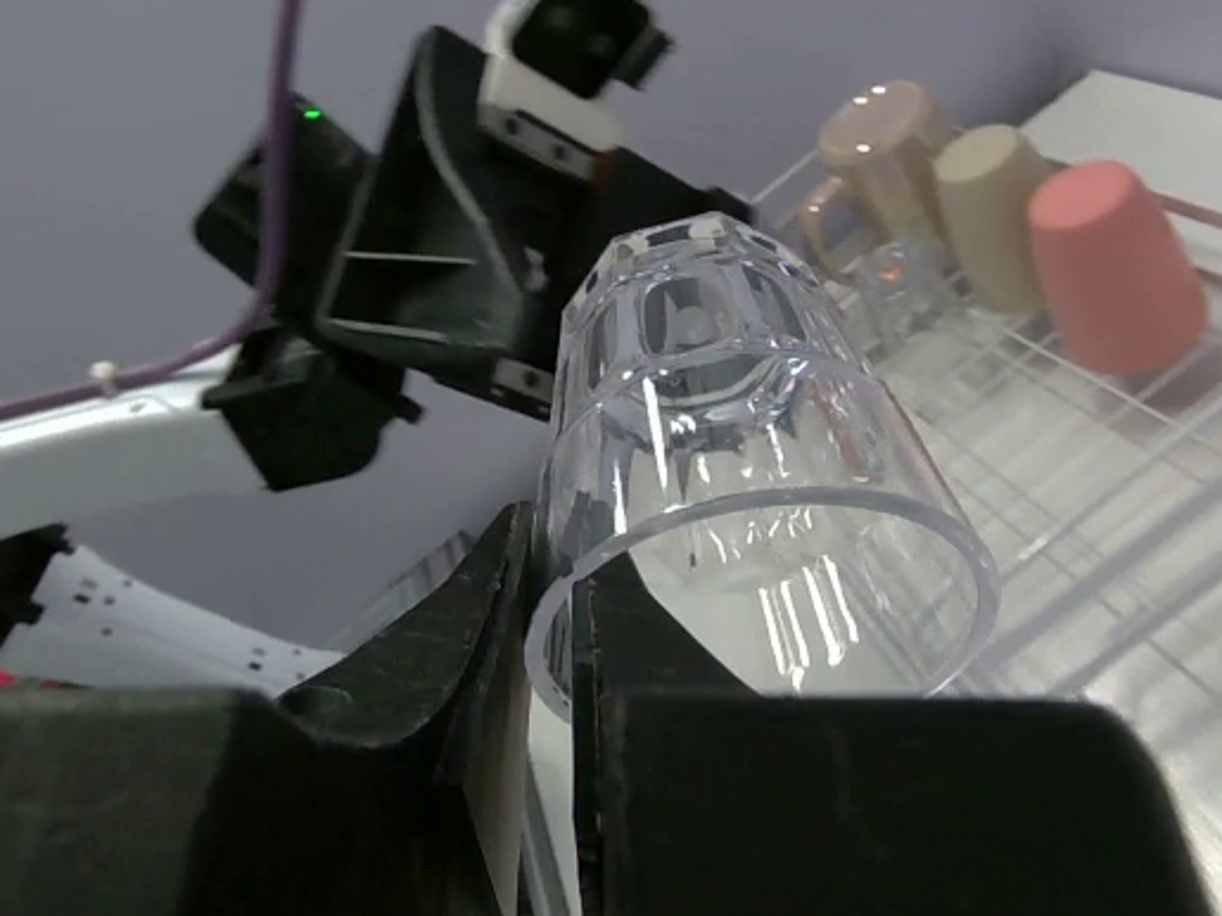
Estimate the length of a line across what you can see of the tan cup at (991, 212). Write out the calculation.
Physical span ≈ 11.5 cm
Opposite edges: (991, 126), (991, 307)
Span in pixels = 307 - 126 = 181 px
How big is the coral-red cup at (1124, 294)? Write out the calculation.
Physical span ≈ 12.5 cm
Opposite edges: (1067, 169), (1158, 369)
Span in pixels = √((1158 - 1067)² + (369 - 169)²) = 220 px
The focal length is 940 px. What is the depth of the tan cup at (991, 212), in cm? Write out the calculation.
Depth = focal length · physical span / span in pixels = 940 · 11.5 / 181 = 59.7 cm
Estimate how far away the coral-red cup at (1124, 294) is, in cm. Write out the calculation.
Depth = focal length · physical span / span in pixels = 940 · 12.5 / 220 = 53.4 cm
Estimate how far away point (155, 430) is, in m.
0.413
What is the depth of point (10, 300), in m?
0.698
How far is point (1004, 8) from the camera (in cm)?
80.5
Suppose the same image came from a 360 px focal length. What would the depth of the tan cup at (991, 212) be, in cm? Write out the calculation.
Depth = focal length · physical span / span in pixels = 360 · 11.5 / 181 = 22.9 cm
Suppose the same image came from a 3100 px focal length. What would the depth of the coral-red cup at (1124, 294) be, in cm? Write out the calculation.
Depth = focal length · physical span / span in pixels = 3100 · 12.5 / 220 = 176.1 cm
